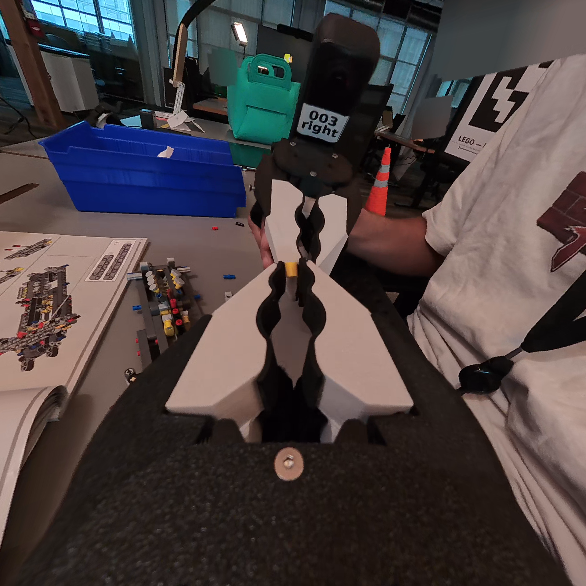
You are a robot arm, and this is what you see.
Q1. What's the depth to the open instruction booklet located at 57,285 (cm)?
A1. 28.1

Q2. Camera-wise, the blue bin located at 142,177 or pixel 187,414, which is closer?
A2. pixel 187,414

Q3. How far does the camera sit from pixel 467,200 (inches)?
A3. 13.3

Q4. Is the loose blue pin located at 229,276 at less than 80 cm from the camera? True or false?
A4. true

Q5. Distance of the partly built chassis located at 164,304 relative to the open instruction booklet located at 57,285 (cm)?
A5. 13.4

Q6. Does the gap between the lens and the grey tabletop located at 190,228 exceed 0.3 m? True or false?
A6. true

